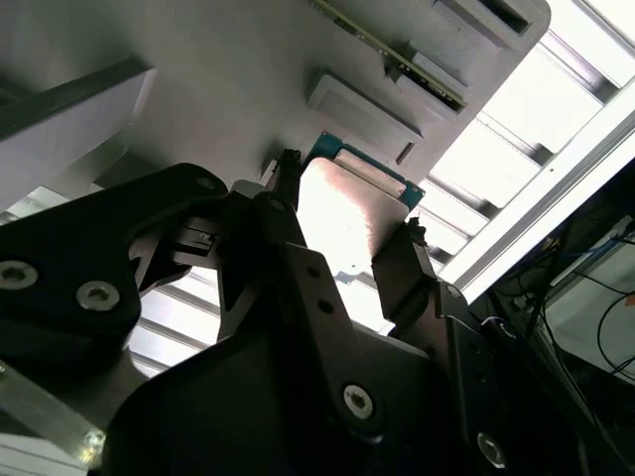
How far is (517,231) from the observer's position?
0.776 ft

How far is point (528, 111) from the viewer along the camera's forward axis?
0.648 ft

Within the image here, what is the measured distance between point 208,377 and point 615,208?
118.4 cm

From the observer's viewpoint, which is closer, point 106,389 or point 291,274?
point 106,389

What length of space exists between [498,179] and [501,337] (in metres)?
0.139

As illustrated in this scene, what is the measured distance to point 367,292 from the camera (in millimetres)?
266

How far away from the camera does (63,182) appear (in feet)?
0.717

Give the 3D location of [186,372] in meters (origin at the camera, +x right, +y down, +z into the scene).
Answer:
(-0.021, 0.022, 0.063)

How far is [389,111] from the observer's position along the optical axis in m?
0.189

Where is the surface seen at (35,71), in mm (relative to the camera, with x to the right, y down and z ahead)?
(-134, -79, 186)

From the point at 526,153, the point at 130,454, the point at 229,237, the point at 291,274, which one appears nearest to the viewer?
the point at 130,454

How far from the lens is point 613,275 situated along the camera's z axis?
1127 mm

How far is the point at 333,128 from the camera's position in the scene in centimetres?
19.6

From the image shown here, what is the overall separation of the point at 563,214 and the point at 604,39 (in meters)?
0.093

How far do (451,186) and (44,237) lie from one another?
0.200 metres

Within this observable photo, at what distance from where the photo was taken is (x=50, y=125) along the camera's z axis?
4.69 inches

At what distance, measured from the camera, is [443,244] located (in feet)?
0.799

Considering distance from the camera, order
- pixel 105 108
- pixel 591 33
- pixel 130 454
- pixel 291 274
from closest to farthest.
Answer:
1. pixel 130 454
2. pixel 291 274
3. pixel 105 108
4. pixel 591 33

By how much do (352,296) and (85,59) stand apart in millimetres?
201

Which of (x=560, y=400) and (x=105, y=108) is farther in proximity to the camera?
(x=105, y=108)

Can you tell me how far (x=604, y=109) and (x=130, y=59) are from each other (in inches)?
9.18

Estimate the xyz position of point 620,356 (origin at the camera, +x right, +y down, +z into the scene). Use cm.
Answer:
(103.8, 41.0, 132.5)

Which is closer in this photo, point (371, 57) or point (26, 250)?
point (26, 250)
